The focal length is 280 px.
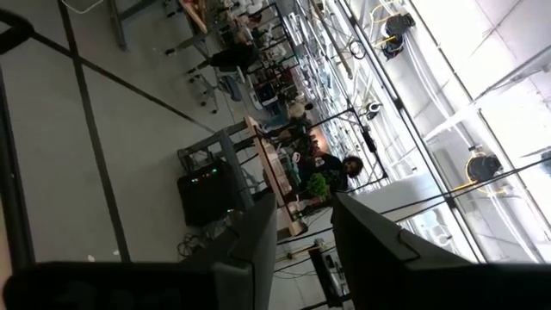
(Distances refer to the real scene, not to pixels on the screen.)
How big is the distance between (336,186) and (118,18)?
2.726 meters

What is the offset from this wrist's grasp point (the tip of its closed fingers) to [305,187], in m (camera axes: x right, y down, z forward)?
(0.281, 0.281, 2.679)

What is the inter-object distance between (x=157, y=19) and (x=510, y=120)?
171.45 inches

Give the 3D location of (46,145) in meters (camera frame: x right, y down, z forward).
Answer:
(-1.243, -0.061, 1.499)

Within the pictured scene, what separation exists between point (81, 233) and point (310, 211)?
6.550 feet

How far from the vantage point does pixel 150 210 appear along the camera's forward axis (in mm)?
2061

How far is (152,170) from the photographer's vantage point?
7.561 ft

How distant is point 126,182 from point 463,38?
3.507m

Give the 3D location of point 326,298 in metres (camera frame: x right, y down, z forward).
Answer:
(0.453, 1.260, 2.481)

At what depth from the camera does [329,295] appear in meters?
2.446

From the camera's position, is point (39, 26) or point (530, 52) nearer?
point (39, 26)

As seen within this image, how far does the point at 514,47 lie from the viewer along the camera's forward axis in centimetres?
242.2

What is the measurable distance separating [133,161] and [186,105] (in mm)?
1548

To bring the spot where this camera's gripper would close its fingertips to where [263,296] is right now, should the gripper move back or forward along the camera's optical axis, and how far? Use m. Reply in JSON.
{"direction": "back", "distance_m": 0.038}

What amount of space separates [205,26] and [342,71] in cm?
282.6

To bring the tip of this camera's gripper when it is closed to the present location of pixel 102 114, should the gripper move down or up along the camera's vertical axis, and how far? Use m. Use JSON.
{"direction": "up", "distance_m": 0.325}

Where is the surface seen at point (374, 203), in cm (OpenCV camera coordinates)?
(115.8, 54.8, 328.8)

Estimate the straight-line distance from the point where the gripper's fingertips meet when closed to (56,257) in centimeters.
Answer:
164.9

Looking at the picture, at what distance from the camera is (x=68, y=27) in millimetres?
2072

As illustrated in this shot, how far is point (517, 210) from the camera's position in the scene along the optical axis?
3.048 metres

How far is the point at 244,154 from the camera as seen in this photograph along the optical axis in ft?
11.127

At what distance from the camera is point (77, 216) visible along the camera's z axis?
1488 millimetres

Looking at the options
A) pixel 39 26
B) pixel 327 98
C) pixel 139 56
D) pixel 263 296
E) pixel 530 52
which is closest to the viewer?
pixel 263 296

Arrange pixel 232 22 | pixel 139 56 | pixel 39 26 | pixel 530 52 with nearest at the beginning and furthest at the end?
1. pixel 39 26
2. pixel 530 52
3. pixel 139 56
4. pixel 232 22

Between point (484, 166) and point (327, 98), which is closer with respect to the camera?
point (484, 166)

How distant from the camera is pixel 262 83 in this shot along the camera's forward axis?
4790 millimetres

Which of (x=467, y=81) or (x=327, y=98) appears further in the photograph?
(x=327, y=98)
